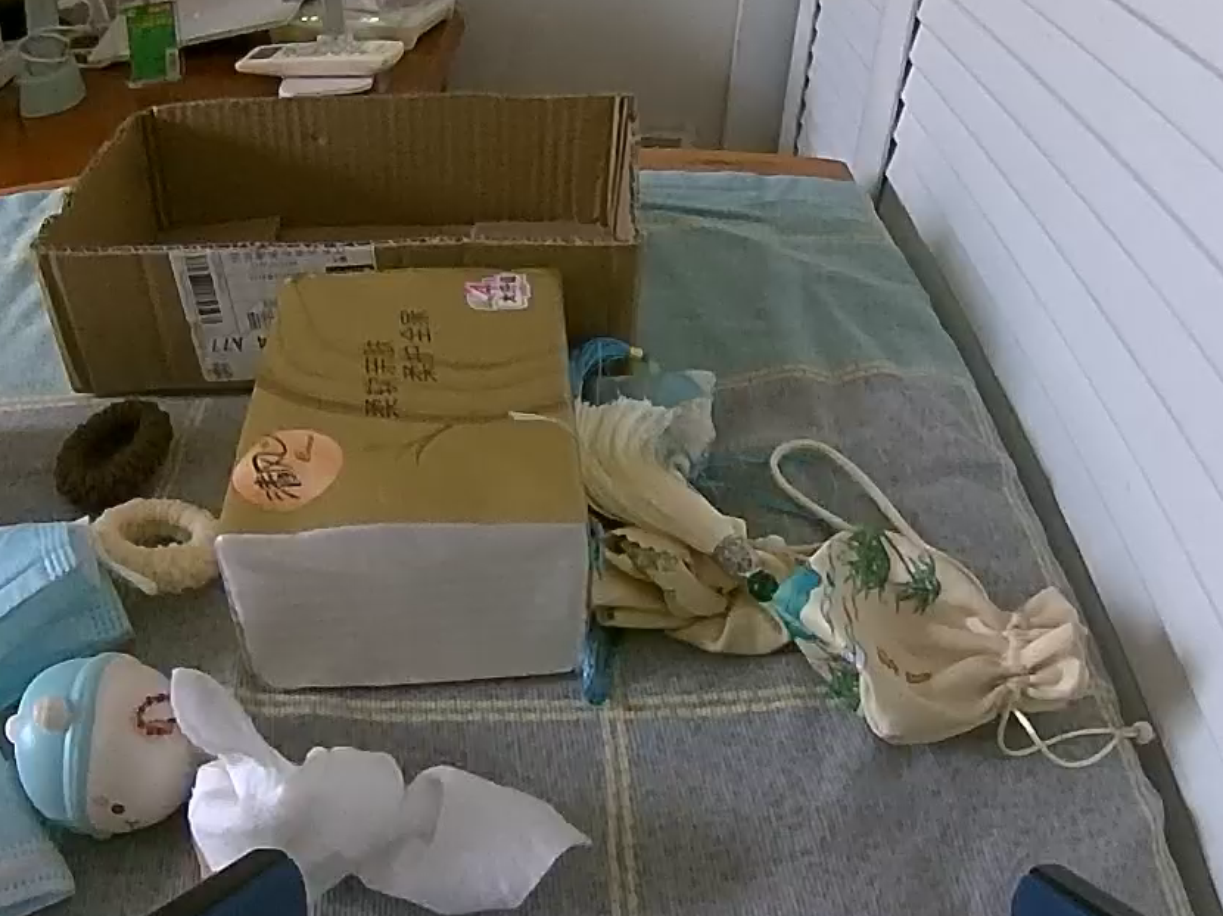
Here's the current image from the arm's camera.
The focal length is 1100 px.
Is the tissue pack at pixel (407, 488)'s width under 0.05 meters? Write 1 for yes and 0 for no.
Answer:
0
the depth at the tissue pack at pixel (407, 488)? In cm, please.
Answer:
about 27.0 centimeters
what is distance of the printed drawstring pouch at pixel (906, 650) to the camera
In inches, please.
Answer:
about 11.4 inches
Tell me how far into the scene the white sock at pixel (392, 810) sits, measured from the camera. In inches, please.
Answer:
about 9.4 inches
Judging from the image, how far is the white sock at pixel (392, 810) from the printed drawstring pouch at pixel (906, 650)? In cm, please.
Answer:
about 14.0 centimeters
